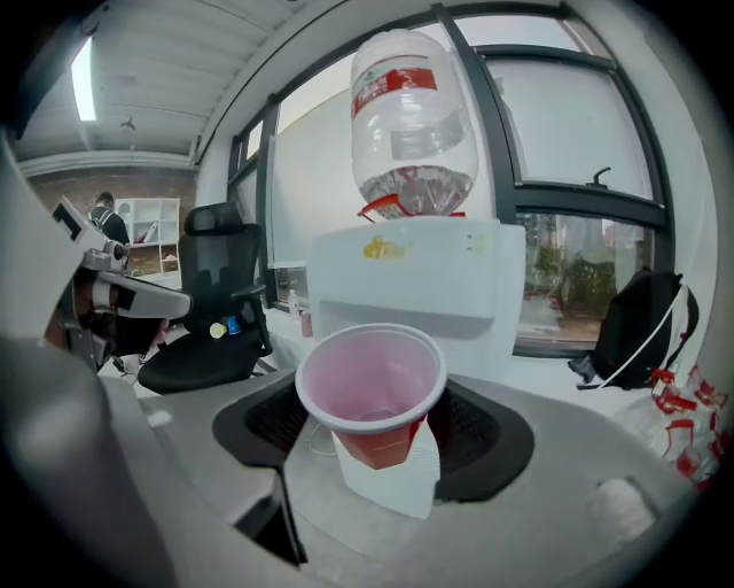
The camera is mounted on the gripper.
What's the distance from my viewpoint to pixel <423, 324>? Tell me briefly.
Roughly 181 millimeters.
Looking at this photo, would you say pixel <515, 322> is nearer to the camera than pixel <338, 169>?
yes
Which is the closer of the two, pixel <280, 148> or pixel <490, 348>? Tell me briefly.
Pixel <490, 348> is closer to the camera.
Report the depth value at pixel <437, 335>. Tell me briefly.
Estimated at 177 millimeters.
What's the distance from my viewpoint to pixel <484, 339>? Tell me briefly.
About 156 millimeters from the camera.
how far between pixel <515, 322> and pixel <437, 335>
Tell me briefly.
I'd say 82 millimeters.
